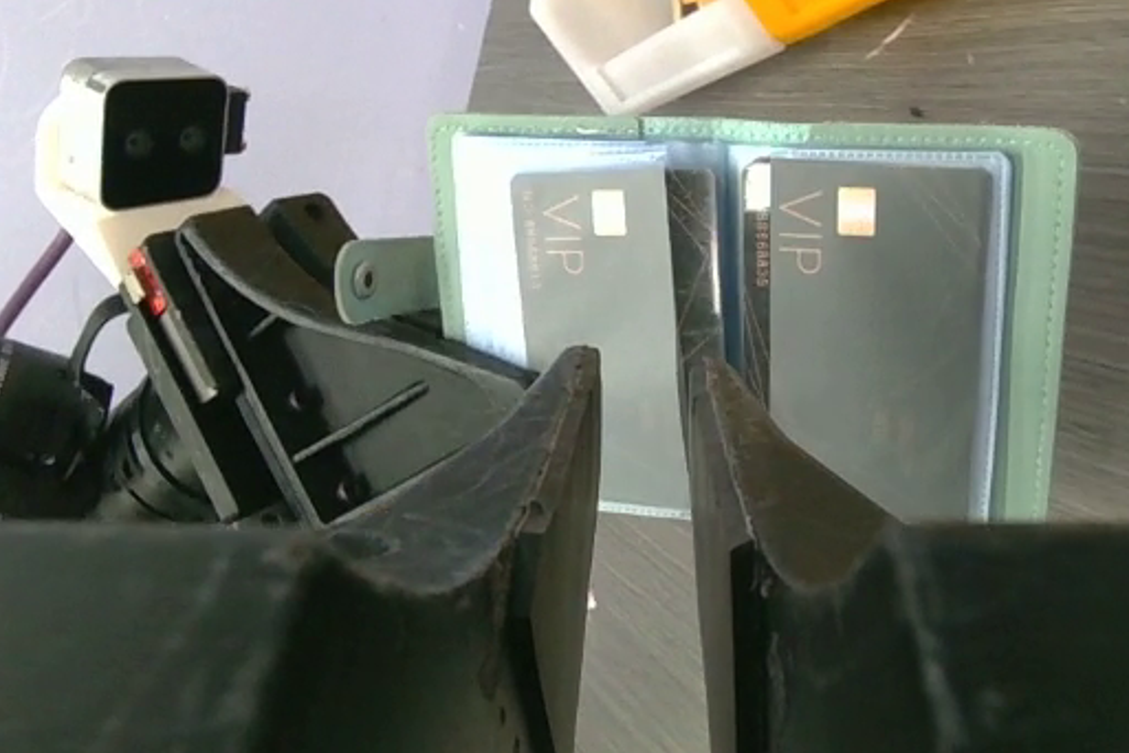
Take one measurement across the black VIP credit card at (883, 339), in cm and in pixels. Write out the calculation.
Real span ≈ 5.1 cm
Edges: (748, 337), (986, 342)
Apparent span = sqrt((986 - 748)^2 + (342 - 337)^2) = 238 px
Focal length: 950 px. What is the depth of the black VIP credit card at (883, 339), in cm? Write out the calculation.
Distance from the camera = focal length * real span / apparent span = 950 * 5.1 / 238 = 20.4 cm
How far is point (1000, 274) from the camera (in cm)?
19.3
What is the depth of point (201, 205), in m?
0.30
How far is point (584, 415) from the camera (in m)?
0.12
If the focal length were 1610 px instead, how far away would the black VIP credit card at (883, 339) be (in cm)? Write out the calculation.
Distance from the camera = focal length * real span / apparent span = 1610 * 5.1 / 238 = 34.5 cm
